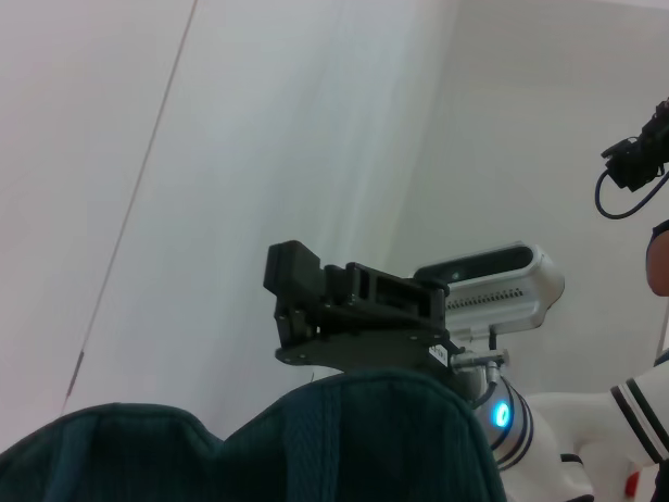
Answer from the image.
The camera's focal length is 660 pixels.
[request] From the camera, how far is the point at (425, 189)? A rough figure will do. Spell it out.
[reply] one hundred seventy-six centimetres
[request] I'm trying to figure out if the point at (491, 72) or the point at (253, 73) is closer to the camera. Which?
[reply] the point at (253, 73)
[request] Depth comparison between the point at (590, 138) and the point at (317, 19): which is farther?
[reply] the point at (590, 138)
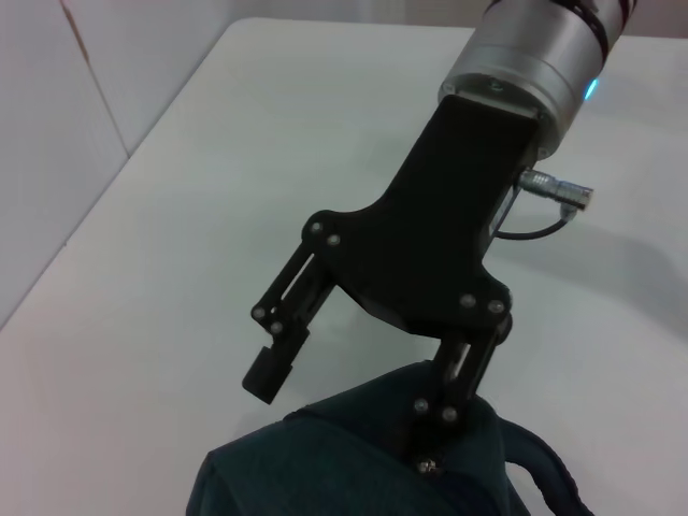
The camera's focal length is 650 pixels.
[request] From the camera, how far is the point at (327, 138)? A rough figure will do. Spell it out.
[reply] sixty-one centimetres
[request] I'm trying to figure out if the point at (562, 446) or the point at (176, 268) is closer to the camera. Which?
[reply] the point at (562, 446)
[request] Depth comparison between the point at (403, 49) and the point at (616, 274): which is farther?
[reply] the point at (403, 49)
